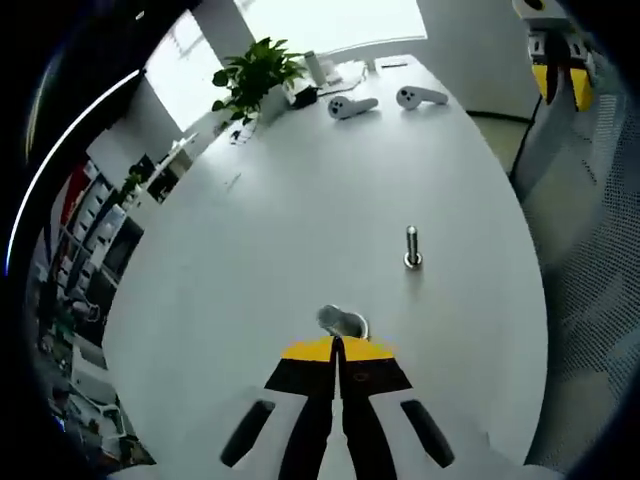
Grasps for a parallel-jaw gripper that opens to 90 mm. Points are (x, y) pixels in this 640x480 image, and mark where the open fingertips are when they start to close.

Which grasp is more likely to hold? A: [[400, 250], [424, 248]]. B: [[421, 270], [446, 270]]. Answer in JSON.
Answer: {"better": "A", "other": "misses"}

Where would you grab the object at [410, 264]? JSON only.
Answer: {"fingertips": [[396, 247], [428, 251]]}

